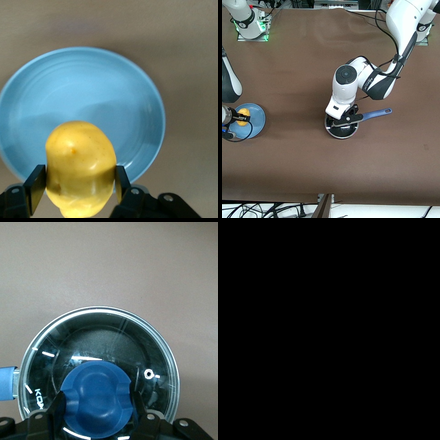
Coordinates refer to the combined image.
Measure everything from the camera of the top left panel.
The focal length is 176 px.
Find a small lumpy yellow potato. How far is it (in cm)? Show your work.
Pixel: (80, 167)
Edge pixels: (46, 169), (115, 169)
Size in the image = 115 − 46 = 69 px
Real size ≈ 5.8 cm
Depth = focal length × real size ÷ size in the image = 176 × 5.8 ÷ 69 = 14.8 cm
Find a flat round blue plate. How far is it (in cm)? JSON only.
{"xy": [132, 95], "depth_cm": 21.0}
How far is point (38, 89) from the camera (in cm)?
20.6
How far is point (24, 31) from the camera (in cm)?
18.7
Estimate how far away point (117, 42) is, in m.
0.20
